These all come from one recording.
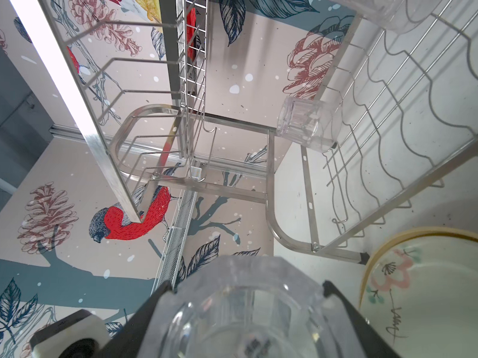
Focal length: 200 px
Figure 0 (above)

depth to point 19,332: 58.8 centimeters.
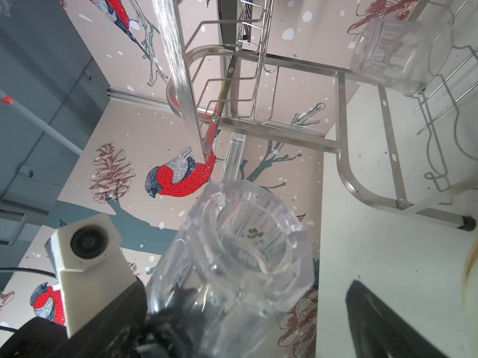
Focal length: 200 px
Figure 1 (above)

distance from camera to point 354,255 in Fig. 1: 44.3 centimeters.
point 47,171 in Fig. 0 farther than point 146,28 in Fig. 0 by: 26.9 centimeters.
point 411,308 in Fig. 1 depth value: 27.8 centimeters.
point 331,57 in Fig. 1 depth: 56.6 centimeters.
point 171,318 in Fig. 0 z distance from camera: 7.7 centimeters.
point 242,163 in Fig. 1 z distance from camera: 81.9 centimeters.
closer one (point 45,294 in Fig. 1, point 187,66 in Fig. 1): Point 187,66 in Fig. 1.
